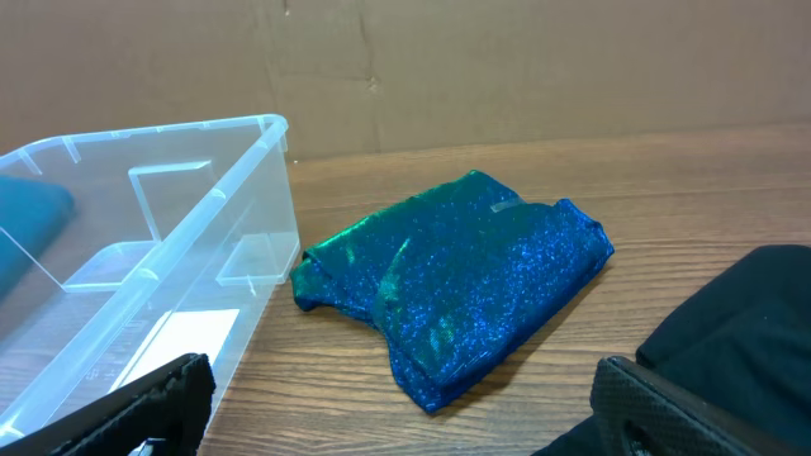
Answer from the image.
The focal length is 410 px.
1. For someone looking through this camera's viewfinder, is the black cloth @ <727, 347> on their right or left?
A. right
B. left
A
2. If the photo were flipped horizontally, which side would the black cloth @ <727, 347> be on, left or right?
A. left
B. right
A
